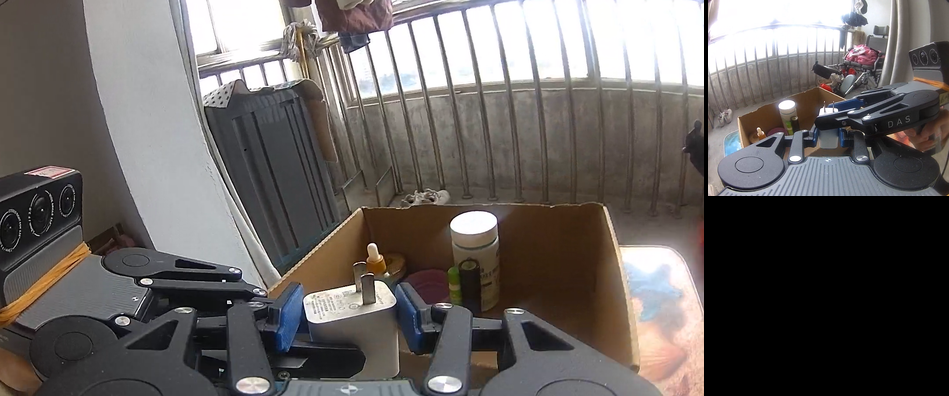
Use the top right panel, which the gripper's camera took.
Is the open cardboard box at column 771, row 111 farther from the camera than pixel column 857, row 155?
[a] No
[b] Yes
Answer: b
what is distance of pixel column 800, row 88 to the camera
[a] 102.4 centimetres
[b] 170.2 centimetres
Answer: b
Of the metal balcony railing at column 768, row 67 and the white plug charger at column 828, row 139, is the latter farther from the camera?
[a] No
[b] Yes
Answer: a
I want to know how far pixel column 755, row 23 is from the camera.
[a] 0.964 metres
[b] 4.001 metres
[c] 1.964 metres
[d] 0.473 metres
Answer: a
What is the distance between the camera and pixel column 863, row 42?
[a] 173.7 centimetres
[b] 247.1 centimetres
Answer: a
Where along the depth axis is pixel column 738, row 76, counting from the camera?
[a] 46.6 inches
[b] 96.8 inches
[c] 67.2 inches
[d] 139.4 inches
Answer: a
